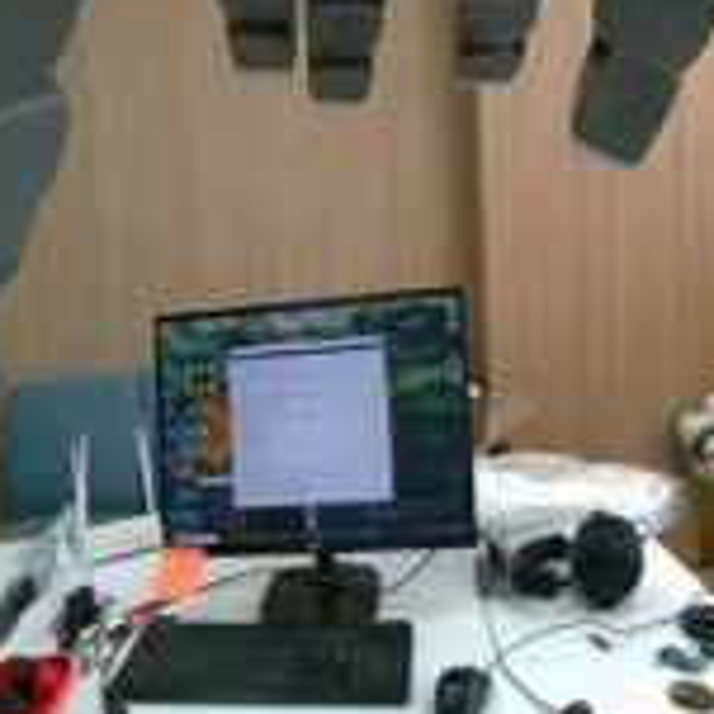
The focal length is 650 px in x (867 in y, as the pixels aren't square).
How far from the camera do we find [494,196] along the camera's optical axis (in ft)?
8.551

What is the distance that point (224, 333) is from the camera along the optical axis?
1.129m

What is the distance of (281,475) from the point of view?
111.7 cm

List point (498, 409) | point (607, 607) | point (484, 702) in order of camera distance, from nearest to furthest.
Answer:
point (484, 702) < point (607, 607) < point (498, 409)

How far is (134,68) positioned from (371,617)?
91.82 inches

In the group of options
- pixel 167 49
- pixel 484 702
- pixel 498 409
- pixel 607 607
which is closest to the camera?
pixel 484 702

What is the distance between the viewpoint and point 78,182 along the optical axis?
109.78 inches

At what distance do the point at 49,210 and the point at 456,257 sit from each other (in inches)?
71.24

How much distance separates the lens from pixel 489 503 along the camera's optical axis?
3.767 feet

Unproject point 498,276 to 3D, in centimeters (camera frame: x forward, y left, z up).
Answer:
(263.0, -56.8, 24.6)

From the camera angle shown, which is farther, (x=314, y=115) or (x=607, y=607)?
(x=314, y=115)

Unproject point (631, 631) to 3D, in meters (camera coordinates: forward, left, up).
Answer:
(1.010, -0.414, -0.312)

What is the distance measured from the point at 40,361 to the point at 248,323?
211.9 centimetres

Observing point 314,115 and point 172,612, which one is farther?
point 314,115

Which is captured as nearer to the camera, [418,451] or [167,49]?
[418,451]

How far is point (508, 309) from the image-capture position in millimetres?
2642

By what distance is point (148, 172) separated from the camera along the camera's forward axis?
279.7 cm

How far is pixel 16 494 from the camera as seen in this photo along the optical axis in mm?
2517

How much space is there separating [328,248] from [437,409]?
6.014 feet

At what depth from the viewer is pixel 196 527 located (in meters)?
1.133

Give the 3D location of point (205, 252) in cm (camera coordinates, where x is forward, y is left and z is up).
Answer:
(283.5, 67.2, 34.9)

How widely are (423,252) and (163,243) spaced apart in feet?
3.774

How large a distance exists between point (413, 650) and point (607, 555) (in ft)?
1.083
